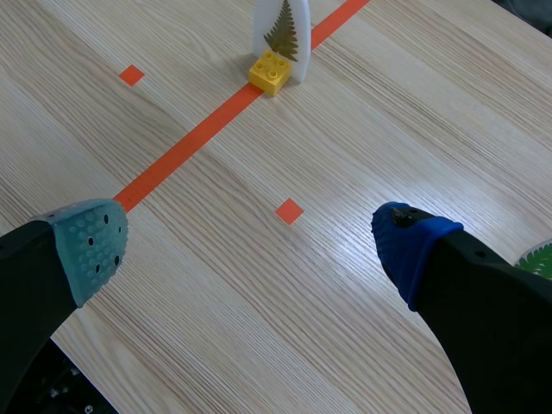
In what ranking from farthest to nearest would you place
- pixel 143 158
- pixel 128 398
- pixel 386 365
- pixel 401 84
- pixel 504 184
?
pixel 401 84
pixel 504 184
pixel 143 158
pixel 386 365
pixel 128 398

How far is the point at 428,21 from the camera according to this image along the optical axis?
16.06 inches

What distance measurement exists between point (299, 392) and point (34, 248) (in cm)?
24.5

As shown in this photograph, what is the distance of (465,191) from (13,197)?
42.5 cm

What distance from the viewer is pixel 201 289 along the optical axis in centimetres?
28.5

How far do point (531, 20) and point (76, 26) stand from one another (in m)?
0.551

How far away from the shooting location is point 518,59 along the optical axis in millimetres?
401

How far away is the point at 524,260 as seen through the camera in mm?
279

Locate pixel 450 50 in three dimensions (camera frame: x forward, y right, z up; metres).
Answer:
(0.396, 0.201, 0.184)

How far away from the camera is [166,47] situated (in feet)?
1.182

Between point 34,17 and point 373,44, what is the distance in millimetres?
372

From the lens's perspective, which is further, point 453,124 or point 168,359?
point 453,124

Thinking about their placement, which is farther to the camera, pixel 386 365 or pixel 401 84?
pixel 401 84

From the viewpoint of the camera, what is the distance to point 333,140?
34.3 centimetres

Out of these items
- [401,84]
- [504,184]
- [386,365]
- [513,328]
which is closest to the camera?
[513,328]

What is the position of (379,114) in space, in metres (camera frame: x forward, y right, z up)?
(0.358, 0.105, 0.097)

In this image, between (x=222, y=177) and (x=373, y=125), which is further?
(x=373, y=125)

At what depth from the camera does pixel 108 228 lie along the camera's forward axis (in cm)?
10.4

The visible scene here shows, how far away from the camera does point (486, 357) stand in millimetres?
74

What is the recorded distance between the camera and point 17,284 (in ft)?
0.247

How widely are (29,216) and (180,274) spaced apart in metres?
0.142

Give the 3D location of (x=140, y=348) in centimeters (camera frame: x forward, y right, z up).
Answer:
(26.6, -11.2, -11.4)

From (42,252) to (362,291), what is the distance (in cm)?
26.0
